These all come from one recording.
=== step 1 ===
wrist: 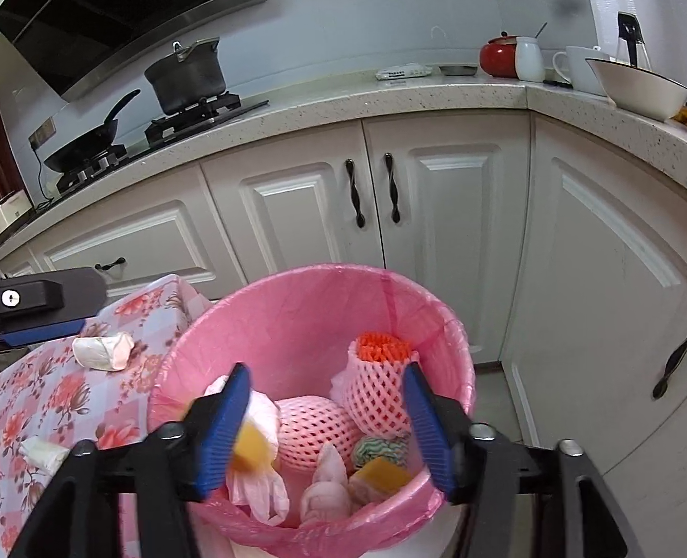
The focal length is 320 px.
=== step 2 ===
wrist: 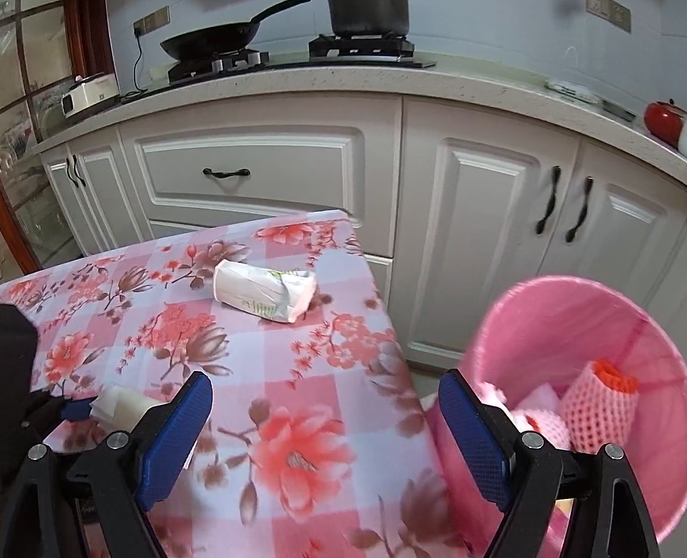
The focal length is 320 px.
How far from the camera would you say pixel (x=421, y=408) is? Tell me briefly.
From the lens, pixel (x=421, y=408) is about 22.4 cm away.
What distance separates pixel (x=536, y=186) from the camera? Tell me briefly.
The range from the camera to pixel (x=536, y=186) is 43.6 cm.
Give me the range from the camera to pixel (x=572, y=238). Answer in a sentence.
Relative to the camera, pixel (x=572, y=238) sits at a depth of 45.8 cm.
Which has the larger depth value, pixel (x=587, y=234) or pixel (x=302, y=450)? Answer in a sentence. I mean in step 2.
Between pixel (x=587, y=234) and pixel (x=302, y=450), the greater distance from the camera belongs to pixel (x=587, y=234).
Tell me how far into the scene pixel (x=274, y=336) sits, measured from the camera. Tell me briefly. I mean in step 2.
The camera's distance to pixel (x=274, y=336) comes out to 28.0 cm.
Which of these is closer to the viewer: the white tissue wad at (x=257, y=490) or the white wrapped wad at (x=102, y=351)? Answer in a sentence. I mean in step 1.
Measured from the camera, the closer of the white tissue wad at (x=257, y=490) and the white wrapped wad at (x=102, y=351) is the white tissue wad.
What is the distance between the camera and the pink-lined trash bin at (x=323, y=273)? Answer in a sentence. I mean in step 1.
The camera's distance to the pink-lined trash bin at (x=323, y=273) comes out to 29.6 cm.
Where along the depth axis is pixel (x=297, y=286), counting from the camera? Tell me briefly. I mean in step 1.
Pixel (x=297, y=286) has a depth from the camera of 30.2 cm.
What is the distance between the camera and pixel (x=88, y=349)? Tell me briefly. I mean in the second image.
The distance between the lens and pixel (x=88, y=349) is 25.8 cm.
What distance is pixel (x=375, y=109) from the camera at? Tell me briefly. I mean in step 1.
Pixel (x=375, y=109) is at a depth of 42.2 cm.
